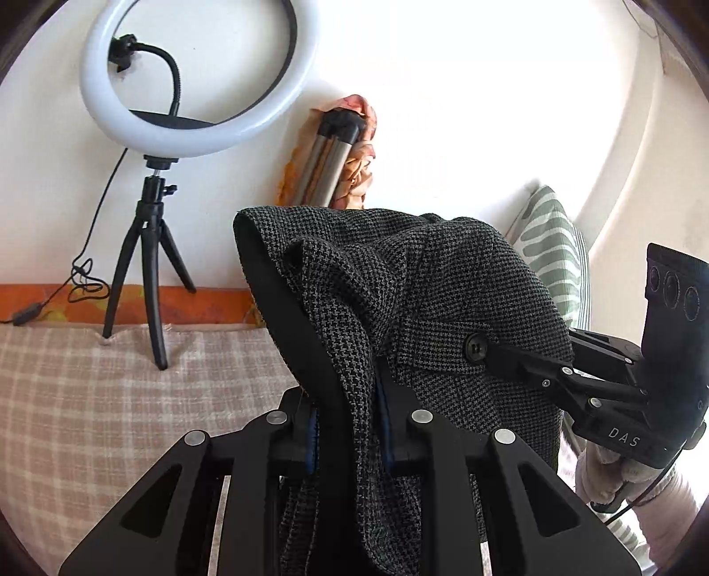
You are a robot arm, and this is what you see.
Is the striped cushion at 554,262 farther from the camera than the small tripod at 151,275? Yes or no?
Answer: yes
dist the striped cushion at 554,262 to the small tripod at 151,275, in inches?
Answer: 30.4 in
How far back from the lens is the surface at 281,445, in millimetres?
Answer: 73 mm
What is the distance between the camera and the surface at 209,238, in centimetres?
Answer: 33.3 cm
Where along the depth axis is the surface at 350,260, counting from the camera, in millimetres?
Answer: 113 mm
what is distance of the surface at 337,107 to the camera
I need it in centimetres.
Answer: 25.6 cm
